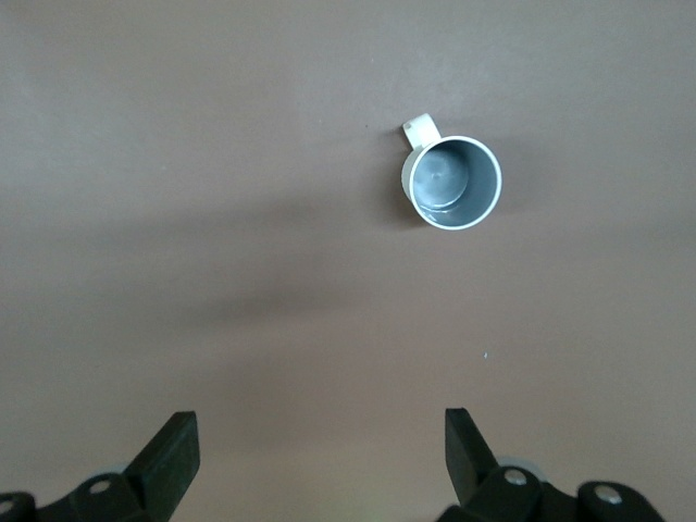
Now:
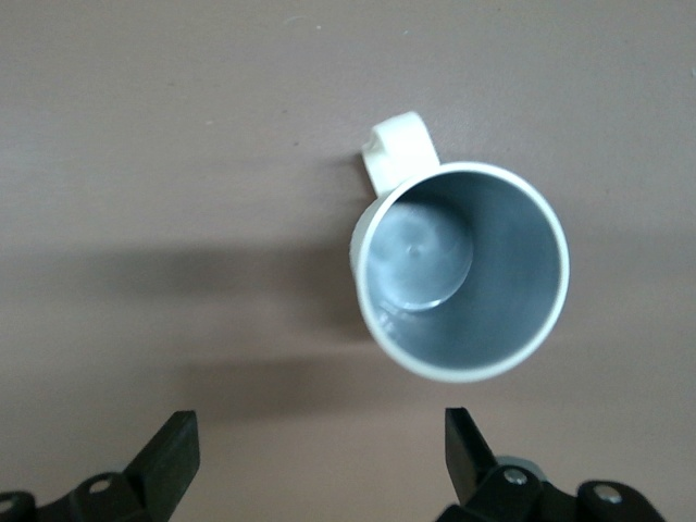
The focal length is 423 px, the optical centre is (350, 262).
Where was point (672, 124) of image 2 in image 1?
[581, 84]
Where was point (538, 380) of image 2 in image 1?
[512, 241]
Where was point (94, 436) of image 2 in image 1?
[278, 292]
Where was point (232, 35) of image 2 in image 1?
[326, 71]
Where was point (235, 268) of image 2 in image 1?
[341, 196]
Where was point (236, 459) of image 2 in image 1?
[351, 298]
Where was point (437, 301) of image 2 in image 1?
[450, 202]
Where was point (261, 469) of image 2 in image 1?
[364, 302]
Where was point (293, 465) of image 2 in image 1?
[381, 299]
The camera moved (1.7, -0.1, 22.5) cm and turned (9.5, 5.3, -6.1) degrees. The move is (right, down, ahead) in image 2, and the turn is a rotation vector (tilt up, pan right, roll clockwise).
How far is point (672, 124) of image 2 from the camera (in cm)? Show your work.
Same point in image 1: (581, 84)
Lens distortion: small
With the camera's turn undone = (581, 84) rotated by (-9.5, -5.3, 6.1) degrees = (535, 188)
Disparity in x = 535 − 672 = -137 px
Pixels from centre = 535 − 350 = 185 px
Depth = (focal length × move right − pixels from centre × move ahead) / disparity = (423 × 1.7 − 185 × 22.5) / (-137) = (719.1 − 4162.5) / (-137) = -3443.4 / (-137) = 25.1 cm
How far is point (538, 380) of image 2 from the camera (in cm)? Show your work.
Same point in image 1: (512, 241)
Lens distortion: small
With the camera's turn undone = (512, 241) rotated by (-9.5, -5.3, 6.1) degrees = (467, 326)
Disparity in x = 467 − 538 = -71 px
Pixels from centre = 467 − 350 = 117 px
Depth = (focal length × move right − pixels from centre × move ahead) / disparity = (423 × 1.7 − 117 × 22.5) / (-71) = (719.1 − 2632.5) / (-71) = -1913.4 / (-71) = 26.9 cm
